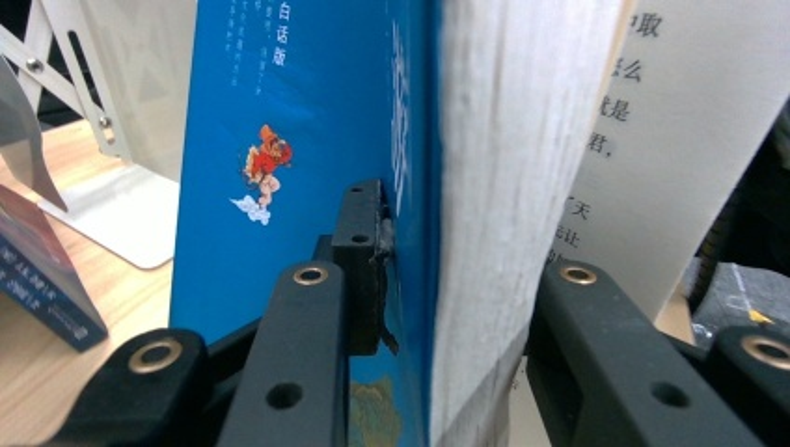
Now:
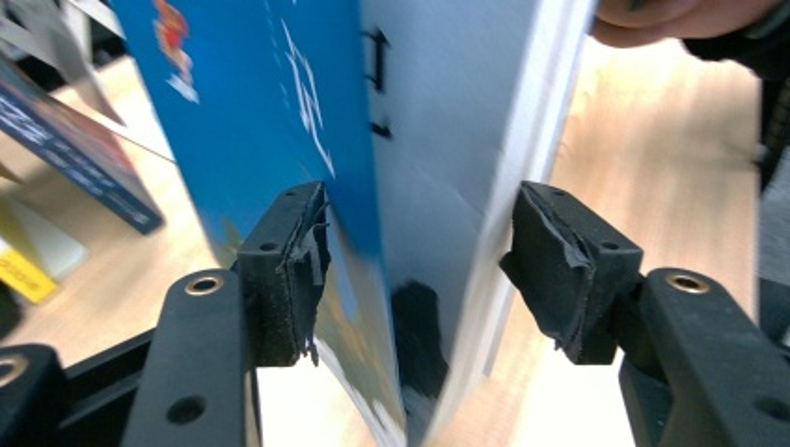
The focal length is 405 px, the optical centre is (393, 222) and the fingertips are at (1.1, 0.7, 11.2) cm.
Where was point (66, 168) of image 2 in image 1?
[5, 280]
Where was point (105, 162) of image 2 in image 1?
[43, 262]
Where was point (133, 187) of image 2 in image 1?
[74, 292]
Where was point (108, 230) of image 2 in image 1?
[21, 354]
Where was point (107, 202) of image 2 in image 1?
[45, 317]
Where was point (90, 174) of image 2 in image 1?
[31, 284]
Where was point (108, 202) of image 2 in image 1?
[47, 316]
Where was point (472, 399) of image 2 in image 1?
out of view
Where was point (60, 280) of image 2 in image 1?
out of view
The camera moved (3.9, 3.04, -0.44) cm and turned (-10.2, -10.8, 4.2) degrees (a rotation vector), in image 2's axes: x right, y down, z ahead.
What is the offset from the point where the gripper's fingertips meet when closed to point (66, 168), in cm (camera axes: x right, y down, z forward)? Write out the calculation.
Match in image 1: (5, 280)
Lens distortion: small
Corrected for the turn = (5, 280) rotated by (10.2, 10.8, -4.2) degrees = (136, 226)
Parallax in x = 136 - 66 = 70 px
Pixels from centre = 136 - 393 = -257 px
Depth = (focal length * move right - pixels from centre * move ahead) / parallax = (405 * 3.9 - (-257) * (-0.44)) / 70 = (1579.5 - 113.08) / 70 = 1466.42 / 70 = 20.9 cm
Right of the camera ≈ -17.1 cm
Down from the camera ≈ -2.8 cm
Offset = (right, down, depth) - fingertips = (-17.1, -2.8, 20.9) - (1.1, 0.7, 11.2) = (-18.2, -3.5, 9.7) cm
Between the fingers? no
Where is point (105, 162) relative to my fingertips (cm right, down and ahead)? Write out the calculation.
Match in image 1: (43, 262)
Lens distortion: small
Corrected for the turn = (43, 262) rotated by (10.2, 10.8, -4.2) degrees = (161, 209)
Parallax in x = 161 - 105 = 56 px
Pixels from centre = 161 - 393 = -232 px
Depth = (focal length * move right - pixels from centre * move ahead) / parallax = (405 * 3.9 - (-232) * (-0.44)) / 56 = (1579.5 - 102.08) / 56 = 1477.42 / 56 = 26.4 cm
Right of the camera ≈ -19.0 cm
Down from the camera ≈ -3.9 cm
Offset = (right, down, depth) - fingertips = (-19.0, -3.9, 26.4) - (1.1, 0.7, 11.2) = (-20.1, -4.6, 15.2) cm
Between the fingers? no
